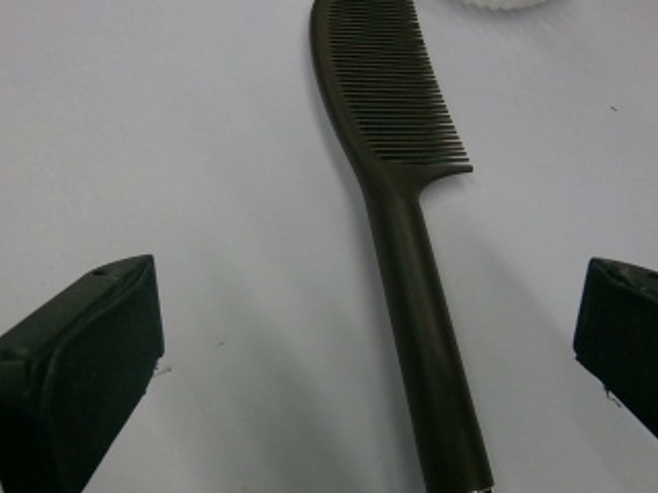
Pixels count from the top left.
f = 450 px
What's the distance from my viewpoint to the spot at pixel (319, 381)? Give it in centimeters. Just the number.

14.1

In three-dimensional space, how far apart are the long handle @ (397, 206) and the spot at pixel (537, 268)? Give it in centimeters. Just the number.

5.8

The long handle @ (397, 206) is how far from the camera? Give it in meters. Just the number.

0.156

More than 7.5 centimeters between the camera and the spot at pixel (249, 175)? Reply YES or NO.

YES

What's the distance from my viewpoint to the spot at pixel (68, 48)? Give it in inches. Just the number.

6.9

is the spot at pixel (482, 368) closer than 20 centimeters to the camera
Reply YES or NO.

YES

